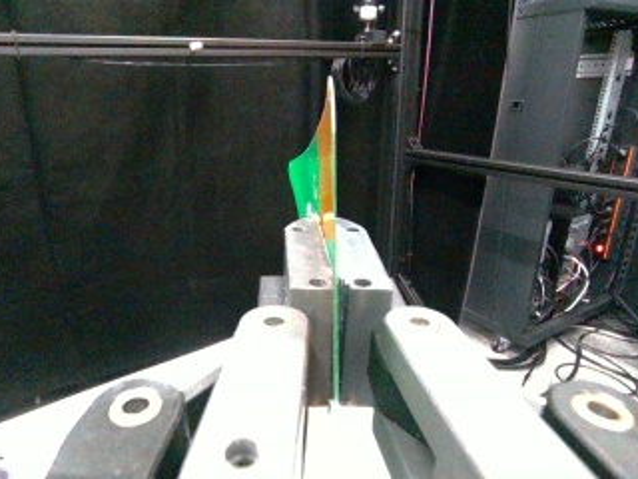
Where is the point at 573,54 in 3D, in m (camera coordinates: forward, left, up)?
(1.230, -0.687, 0.502)

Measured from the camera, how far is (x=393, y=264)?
4.848ft

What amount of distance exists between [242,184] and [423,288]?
70.8 centimetres

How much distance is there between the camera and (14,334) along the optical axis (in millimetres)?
985

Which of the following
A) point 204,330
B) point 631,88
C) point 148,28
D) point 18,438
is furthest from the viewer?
point 631,88

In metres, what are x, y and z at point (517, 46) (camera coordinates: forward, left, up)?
(1.305, -0.574, 0.561)

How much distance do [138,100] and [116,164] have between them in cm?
16.3

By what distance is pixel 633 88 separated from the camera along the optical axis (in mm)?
1623

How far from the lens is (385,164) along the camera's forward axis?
1401mm

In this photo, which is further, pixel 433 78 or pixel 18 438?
pixel 433 78

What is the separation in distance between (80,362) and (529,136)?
1.441 meters

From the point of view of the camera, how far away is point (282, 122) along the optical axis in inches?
49.84

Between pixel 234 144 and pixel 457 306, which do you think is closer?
pixel 234 144

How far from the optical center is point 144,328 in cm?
118.9

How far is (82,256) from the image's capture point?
40.71 inches

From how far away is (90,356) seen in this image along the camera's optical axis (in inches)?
43.87

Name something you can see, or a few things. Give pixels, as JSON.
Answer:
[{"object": "black rack", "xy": [581, 170]}]

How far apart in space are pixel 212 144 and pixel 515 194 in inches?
37.14
